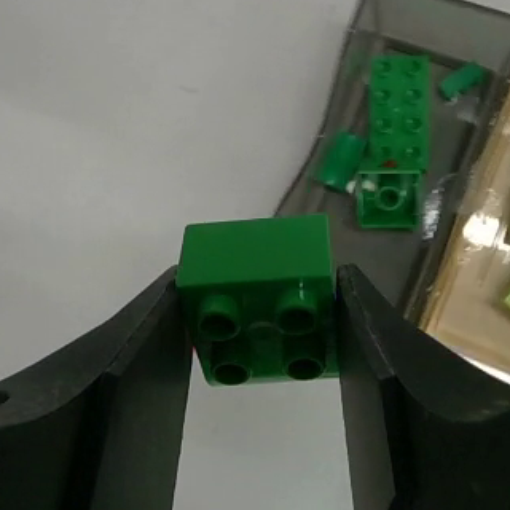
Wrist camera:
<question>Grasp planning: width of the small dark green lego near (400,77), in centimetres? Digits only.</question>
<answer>3.2</answer>
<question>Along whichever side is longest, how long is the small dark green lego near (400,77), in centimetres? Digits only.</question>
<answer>6.3</answer>
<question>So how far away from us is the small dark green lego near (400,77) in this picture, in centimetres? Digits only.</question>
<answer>34.5</answer>
